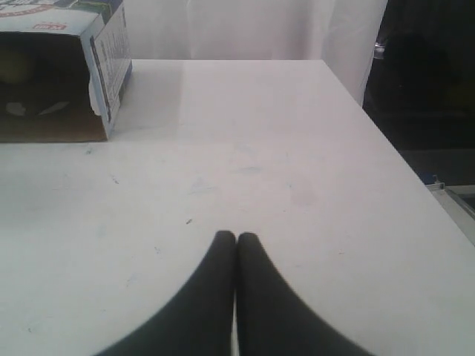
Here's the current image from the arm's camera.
(1) With 140 millimetres more along my pointing direction, would I still be short of the yellow tennis ball at (17,64)?
Solution: Yes.
(2) find the forward offset of the box at (67,63) from the fingertips along the approach axis
Solution: 325 millimetres.
(3) The yellow tennis ball at (17,64): left or right of the hand?
Solution: Left.
(4) How far must I translate sideways so my jaws align with the box at (67,63)?
Solution: 185 millimetres to the left.
(5) in my own camera frame should I move up or down so I'm pointing straight at the yellow tennis ball at (17,64)
Solution: Up.
